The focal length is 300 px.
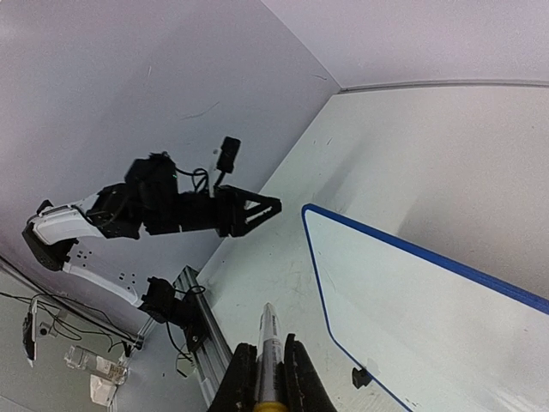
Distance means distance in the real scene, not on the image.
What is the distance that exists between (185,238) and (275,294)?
1.230 feet

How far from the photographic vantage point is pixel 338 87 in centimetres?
93.6

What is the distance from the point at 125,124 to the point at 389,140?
2.101 ft

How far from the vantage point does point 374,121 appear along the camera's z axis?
25.36 inches

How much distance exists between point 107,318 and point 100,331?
0.057 meters

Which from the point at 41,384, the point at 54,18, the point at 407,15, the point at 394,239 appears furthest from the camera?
the point at 41,384

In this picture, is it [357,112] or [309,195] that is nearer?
[309,195]

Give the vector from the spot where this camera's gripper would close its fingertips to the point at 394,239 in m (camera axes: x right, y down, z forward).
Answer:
(0.089, -0.027, 0.107)

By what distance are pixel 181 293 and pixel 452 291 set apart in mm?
767

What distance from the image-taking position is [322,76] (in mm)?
901

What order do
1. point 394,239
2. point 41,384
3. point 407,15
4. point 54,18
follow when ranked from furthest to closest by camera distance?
point 41,384
point 54,18
point 407,15
point 394,239

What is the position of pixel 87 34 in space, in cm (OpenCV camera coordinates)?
(-47.4, -45.0, 58.3)

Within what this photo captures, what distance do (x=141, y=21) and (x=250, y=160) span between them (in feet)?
1.694

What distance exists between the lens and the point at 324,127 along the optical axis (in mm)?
806

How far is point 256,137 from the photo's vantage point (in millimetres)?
858

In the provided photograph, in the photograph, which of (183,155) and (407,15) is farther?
(183,155)

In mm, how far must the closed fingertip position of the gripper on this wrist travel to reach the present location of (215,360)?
535

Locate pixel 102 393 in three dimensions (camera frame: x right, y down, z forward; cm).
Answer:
(-54.5, 61.5, 73.3)

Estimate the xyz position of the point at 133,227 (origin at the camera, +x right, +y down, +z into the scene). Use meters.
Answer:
(-0.196, 0.031, 0.399)

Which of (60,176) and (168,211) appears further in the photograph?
(60,176)

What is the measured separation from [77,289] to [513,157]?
1.058 m

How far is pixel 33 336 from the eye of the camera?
559 millimetres

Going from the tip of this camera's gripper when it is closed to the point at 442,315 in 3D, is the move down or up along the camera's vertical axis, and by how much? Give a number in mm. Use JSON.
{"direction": "down", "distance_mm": 25}

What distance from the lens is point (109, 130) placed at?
67.8cm

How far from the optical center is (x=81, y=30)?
57.3 centimetres

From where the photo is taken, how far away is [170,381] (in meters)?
0.605

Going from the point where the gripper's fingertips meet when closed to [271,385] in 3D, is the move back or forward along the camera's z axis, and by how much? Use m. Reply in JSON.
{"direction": "back", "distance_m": 0.023}
